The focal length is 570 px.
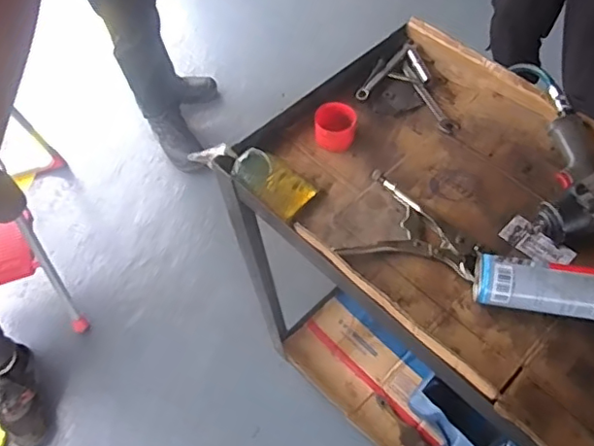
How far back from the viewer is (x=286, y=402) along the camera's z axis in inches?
60.29

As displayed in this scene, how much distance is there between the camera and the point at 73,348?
167.8 centimetres

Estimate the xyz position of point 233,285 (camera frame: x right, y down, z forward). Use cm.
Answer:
(-18.5, 18.3, 171.9)

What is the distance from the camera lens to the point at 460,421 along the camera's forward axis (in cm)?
129.0

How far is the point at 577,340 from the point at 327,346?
87.7 centimetres

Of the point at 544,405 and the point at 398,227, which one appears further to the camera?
the point at 398,227

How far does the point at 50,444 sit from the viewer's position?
156.8 centimetres

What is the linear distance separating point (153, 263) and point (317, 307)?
576 millimetres

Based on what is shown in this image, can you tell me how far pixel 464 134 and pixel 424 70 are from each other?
167mm

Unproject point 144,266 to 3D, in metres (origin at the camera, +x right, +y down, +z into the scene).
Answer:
(-0.470, 0.133, 1.819)

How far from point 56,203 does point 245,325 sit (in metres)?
0.808

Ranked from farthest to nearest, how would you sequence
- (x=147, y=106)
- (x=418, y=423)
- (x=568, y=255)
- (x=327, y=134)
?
1. (x=147, y=106)
2. (x=418, y=423)
3. (x=327, y=134)
4. (x=568, y=255)

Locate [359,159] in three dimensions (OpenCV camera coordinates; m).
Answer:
(0.102, -0.103, 0.907)

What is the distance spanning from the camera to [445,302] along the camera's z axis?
75.4 cm

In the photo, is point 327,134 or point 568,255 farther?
point 327,134

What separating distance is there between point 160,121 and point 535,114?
4.501ft

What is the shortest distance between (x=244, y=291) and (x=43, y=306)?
0.600 meters

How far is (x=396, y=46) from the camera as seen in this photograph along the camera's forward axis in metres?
1.017

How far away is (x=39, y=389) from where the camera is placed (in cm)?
163.1

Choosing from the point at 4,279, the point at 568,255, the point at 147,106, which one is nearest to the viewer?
the point at 568,255

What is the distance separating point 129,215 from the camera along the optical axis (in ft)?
6.319

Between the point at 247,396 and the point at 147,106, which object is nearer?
the point at 247,396

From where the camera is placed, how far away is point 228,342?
5.366 feet
